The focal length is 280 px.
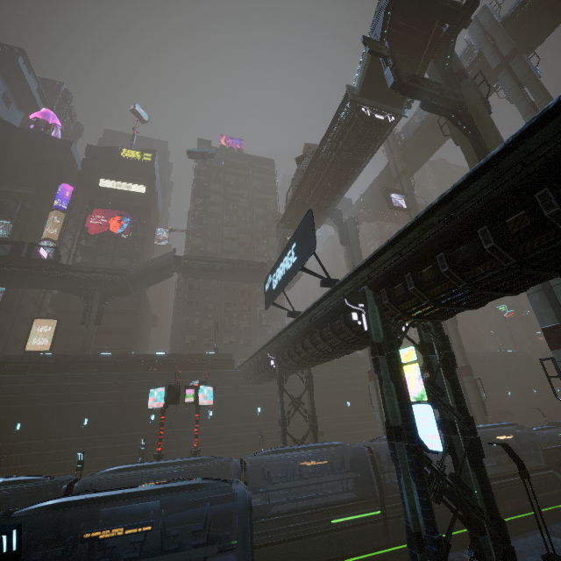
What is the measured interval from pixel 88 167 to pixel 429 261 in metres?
62.1

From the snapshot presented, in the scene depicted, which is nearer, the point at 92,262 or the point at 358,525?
the point at 358,525

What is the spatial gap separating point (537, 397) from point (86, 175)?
8781cm

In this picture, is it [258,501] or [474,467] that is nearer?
[474,467]

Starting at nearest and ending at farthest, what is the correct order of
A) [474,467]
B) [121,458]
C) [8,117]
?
[474,467], [121,458], [8,117]

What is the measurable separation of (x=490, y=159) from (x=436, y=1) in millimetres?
20932

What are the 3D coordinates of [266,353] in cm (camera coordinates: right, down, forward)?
(-118, 635, 2434)

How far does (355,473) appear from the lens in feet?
56.7

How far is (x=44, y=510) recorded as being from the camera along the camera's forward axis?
8.55 m

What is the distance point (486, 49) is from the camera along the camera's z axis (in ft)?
96.4

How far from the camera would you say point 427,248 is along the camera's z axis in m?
8.45

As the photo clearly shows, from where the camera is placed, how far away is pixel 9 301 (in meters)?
39.8

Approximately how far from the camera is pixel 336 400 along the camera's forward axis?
3684cm

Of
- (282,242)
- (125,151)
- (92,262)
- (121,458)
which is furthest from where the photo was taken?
(125,151)

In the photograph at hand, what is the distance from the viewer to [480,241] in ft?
23.3

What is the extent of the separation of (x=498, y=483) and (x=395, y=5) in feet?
108

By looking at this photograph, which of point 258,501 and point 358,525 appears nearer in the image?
point 358,525

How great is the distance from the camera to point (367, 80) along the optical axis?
71.1 ft

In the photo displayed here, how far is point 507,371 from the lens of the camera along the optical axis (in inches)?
1877

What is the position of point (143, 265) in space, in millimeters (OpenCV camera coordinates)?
(-18294, -2046, 37406)

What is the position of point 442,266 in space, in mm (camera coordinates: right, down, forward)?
(4617, -413, 8008)

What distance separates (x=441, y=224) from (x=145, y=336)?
175 feet

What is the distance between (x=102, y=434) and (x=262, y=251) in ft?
121
